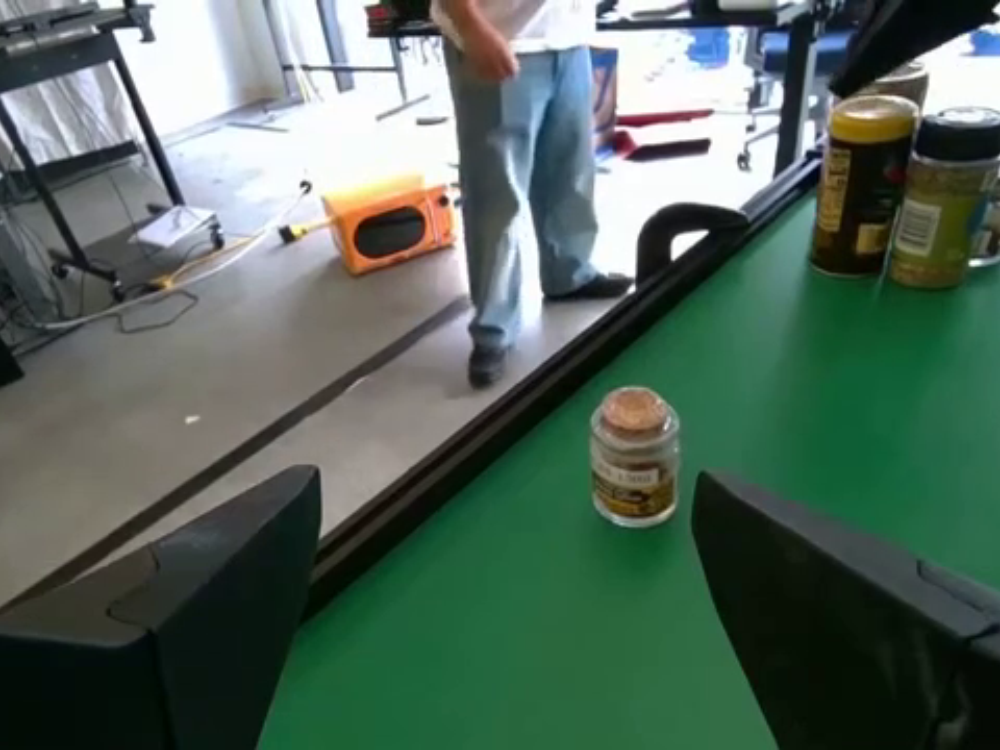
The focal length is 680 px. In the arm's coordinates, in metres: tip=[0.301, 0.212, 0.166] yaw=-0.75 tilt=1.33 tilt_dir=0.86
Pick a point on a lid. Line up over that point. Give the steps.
Lid: at (967, 132)
Going straight down, the gripper lands: below the image
Error right in the image ≈ 0.283 m
Error up in the image ≈ 0.323 m
Image right, in the arm's axes = (cos(yaw), sin(yaw)) = (cos(-0.75), sin(-0.75)) = (0.732, -0.682)
Image up, in the arm's axes = (-sin(yaw), cos(yaw)) = (0.682, 0.732)
Move = error right × image right + error up × image up = 0.283 × (0.732, -0.682) + 0.323 × (0.682, 0.732) = (0.427, 0.043) m
Goal = tip + move = (0.301, 0.212) + (0.427, 0.043) = (0.728, 0.255) m
Length of the move = √(0.427² + 0.043²) = 0.429 m
Already lined up (within 0.02 m)? 0.429 ≥ 0.02, so no
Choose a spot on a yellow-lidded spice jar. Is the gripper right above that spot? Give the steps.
Yellow-lidded spice jar: at (873, 121)
Going straight down, the gripper lands: below the image
Error right in the image ≈ 0.252 m
Error up in the image ≈ 0.365 m
Image right, in the arm's axes = (cos(yaw), sin(yaw)) = (cos(-0.75), sin(-0.75)) = (0.732, -0.682)
Image up, in the arm's axes = (-sin(yaw), cos(yaw)) = (0.682, 0.732)
Move = error right × image right + error up × image up = 0.252 × (0.732, -0.682) + 0.365 × (0.682, 0.732) = (0.433, 0.095) m
Goal = tip + move = (0.301, 0.212) + (0.433, 0.095) = (0.734, 0.307) m
Length of the move = √(0.433² + 0.095²) = 0.443 m
Lined up (within 0.02 m)? 0.443 ≥ 0.02, so no
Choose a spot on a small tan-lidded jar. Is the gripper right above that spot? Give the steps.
Small tan-lidded jar: at (634, 423)
Going straight down, the gripper lands: below the image
Error right in the image ≈ 0.052 m
Error up in the image ≈ 0.157 m
Image right, in the arm's axes = (cos(yaw), sin(yaw)) = (cos(-0.75), sin(-0.75)) = (0.732, -0.682)
Image up, in the arm's axes = (-sin(yaw), cos(yaw)) = (0.682, 0.732)
Move = error right × image right + error up × image up = 0.052 × (0.732, -0.682) + 0.157 × (0.682, 0.732) = (0.145, 0.079) m
Goal = tip + move = (0.301, 0.212) + (0.145, 0.079) = (0.446, 0.291) m
Length of the move = √(0.145² + 0.079²) = 0.165 m
Lined up (within 0.02 m)? 0.165 ≥ 0.02, so no
